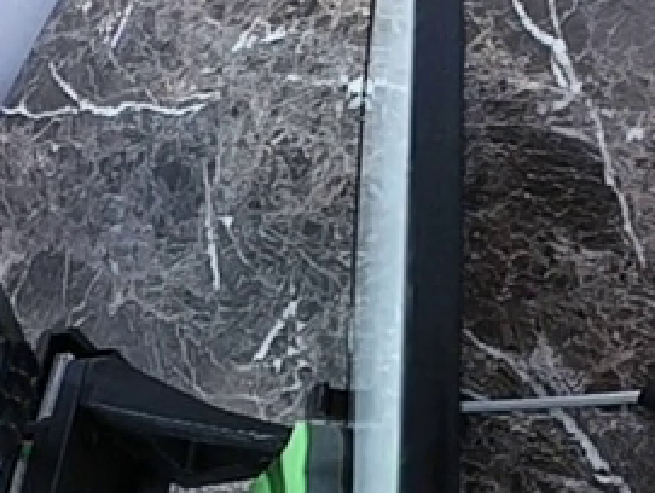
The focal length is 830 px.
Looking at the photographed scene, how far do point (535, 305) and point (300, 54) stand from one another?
0.23 m

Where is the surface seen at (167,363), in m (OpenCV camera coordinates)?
(-0.094, 0.067, 0.476)

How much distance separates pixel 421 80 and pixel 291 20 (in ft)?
1.42

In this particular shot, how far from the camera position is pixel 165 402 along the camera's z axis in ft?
0.85

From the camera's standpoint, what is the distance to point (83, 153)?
1.963ft

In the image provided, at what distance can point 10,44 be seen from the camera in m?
0.74

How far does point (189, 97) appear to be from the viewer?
0.54 m

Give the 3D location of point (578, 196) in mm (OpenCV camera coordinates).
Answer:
(111, -23, 357)

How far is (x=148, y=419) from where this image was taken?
0.845 feet

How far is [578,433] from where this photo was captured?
0.32m

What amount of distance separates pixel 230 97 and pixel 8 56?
1.114 feet

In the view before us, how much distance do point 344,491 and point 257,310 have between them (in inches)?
8.63

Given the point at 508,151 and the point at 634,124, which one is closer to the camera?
the point at 634,124

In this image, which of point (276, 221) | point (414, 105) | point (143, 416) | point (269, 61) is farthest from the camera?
point (269, 61)

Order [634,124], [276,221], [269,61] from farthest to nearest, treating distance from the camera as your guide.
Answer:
[269,61], [276,221], [634,124]

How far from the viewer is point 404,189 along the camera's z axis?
9.2cm

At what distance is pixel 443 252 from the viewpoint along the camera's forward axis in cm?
8.7

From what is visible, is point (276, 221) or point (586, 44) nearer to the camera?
point (586, 44)

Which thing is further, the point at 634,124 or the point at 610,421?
the point at 634,124

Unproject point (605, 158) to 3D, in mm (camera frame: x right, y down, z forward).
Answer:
(124, -41, 356)

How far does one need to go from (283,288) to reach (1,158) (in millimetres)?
364

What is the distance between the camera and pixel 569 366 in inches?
13.24

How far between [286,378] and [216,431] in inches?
6.50
